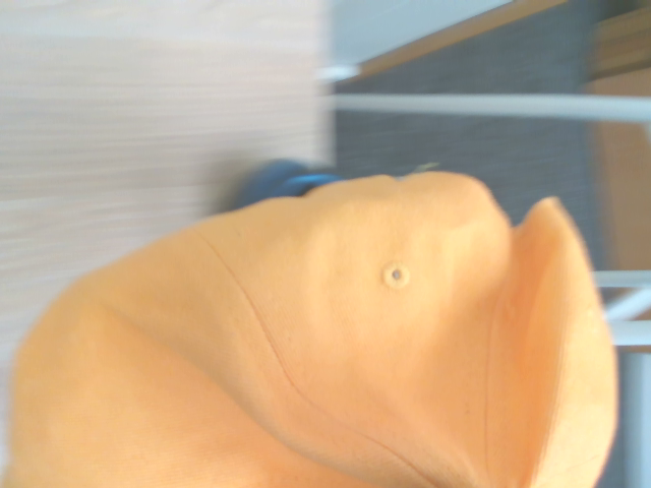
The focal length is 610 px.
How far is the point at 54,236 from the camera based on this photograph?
1.235ft

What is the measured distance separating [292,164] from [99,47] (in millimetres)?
141

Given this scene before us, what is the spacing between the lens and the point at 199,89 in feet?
1.371

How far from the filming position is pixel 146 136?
40.3 centimetres

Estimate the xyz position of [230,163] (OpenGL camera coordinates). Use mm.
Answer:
(-68, 53, -435)

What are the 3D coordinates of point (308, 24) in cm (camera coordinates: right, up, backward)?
(-1.3, 15.9, -46.1)

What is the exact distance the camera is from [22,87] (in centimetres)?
36.3

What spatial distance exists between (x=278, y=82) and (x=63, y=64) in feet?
0.473

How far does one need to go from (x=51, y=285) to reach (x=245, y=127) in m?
0.165

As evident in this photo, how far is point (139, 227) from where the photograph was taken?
404 millimetres

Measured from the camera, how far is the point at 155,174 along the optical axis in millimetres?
408

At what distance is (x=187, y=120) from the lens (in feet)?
1.364

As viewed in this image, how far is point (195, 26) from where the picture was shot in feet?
1.362

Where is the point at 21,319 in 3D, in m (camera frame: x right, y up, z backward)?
(-0.182, -0.049, -0.371)

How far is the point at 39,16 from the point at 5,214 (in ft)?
0.382

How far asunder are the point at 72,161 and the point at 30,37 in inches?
2.92

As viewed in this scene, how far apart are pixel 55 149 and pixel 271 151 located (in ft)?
0.475

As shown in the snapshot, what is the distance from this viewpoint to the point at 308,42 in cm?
46.2
